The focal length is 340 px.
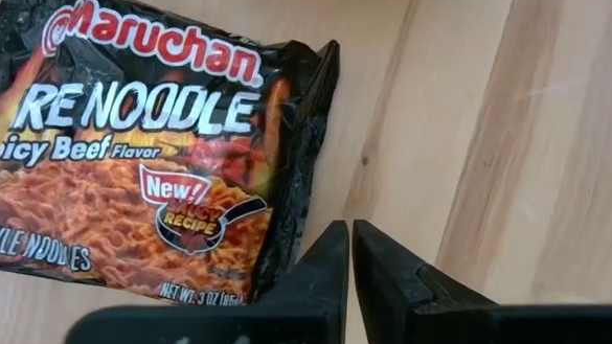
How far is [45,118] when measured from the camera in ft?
0.425

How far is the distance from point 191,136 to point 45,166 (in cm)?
5.6

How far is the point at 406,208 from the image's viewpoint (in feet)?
0.501

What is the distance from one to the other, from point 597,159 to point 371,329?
14.9 centimetres

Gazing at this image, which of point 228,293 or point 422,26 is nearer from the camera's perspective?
point 228,293

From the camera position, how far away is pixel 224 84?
128 mm

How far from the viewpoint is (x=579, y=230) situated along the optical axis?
0.150 m

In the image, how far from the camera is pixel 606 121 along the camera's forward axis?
153 mm

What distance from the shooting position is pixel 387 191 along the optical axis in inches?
6.04

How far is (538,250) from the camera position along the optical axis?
0.492 ft

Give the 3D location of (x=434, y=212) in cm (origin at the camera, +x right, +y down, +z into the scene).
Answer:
(5.9, 1.9, 15.2)

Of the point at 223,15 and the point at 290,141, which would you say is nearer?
the point at 290,141

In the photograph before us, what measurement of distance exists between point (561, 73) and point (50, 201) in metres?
0.223

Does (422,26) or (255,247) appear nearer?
(255,247)

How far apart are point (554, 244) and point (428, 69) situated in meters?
0.100

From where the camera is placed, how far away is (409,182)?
0.503ft

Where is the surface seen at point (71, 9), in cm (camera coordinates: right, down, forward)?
(-9.2, -6.4, 13.8)

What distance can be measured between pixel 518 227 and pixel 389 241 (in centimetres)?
10.0

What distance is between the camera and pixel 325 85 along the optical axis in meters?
0.148

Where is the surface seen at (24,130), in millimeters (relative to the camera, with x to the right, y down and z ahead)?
(-105, -16, 130)

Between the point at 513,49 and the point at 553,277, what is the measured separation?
108 millimetres
